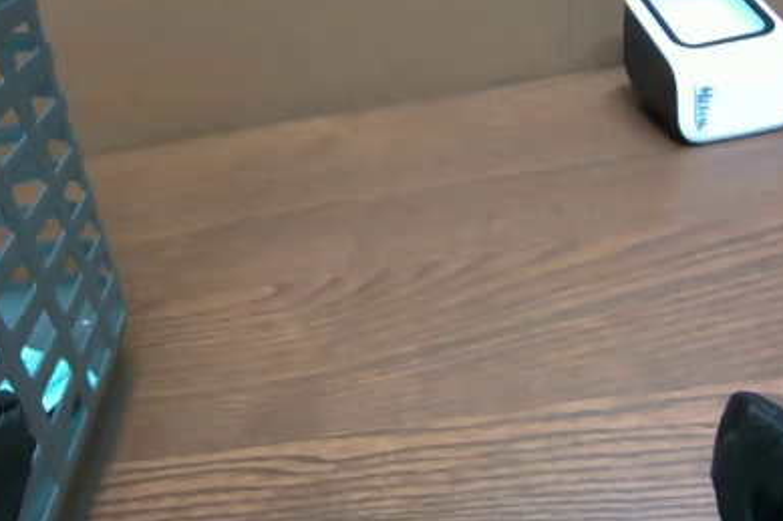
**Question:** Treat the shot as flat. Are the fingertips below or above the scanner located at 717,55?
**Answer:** The fingertips appear below the scanner located at 717,55 in the shot.

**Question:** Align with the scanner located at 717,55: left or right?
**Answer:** The answer is right.

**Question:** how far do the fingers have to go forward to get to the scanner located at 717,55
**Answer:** Approximately 36.8 centimetres.

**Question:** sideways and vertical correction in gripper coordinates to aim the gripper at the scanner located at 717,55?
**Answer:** Move 24.1 centimetres to the right and 3.5 centimetres down.

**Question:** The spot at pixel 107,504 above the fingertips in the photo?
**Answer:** No.

